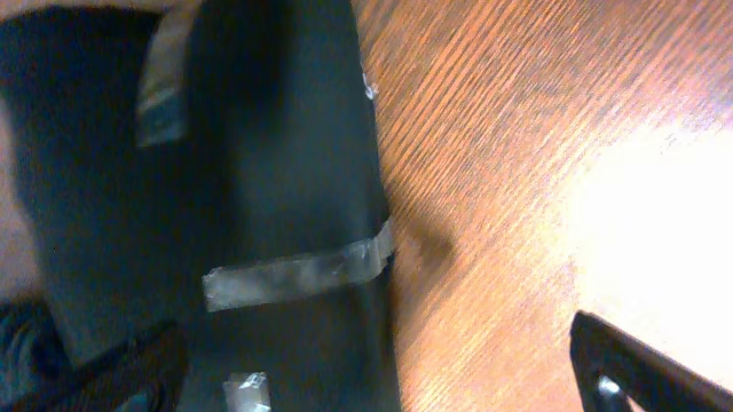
**Is the fingertip distance to the black taped garment at [263, 173] shorter than 20 cm?**
Yes

